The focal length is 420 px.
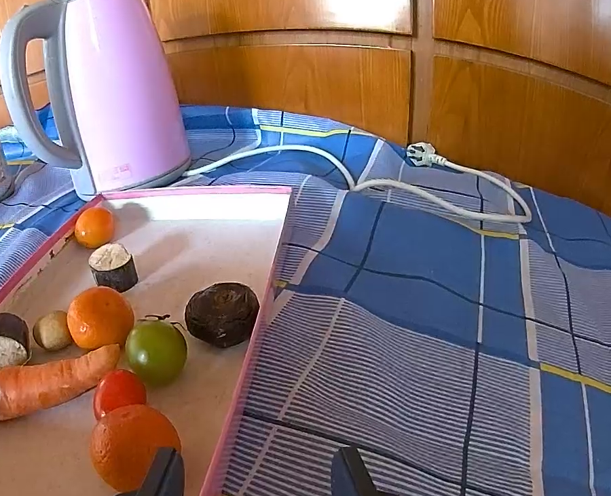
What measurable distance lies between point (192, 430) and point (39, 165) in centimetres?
57.6

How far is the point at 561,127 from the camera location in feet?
1.447

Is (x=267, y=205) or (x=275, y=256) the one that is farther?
(x=267, y=205)

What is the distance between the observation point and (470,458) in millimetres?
174

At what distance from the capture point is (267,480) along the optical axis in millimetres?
161

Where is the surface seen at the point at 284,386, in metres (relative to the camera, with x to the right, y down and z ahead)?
(-0.010, 0.072, 0.208)

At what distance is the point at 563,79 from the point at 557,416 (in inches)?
16.28

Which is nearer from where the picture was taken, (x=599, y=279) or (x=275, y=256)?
(x=275, y=256)

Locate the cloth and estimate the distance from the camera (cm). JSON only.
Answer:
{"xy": [504, 361], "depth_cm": 23.5}

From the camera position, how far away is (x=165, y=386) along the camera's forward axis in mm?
201

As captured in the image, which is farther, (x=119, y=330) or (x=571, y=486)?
(x=119, y=330)

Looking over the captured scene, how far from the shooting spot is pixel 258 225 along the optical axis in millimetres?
348

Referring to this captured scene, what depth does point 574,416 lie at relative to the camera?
19.6 centimetres

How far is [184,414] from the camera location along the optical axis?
0.186m

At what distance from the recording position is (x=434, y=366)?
0.752 ft

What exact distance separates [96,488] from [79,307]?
10.5cm

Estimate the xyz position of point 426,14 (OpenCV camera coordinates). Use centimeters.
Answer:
(15.2, -29.3, 44.1)

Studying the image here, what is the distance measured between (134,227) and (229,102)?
0.965 ft
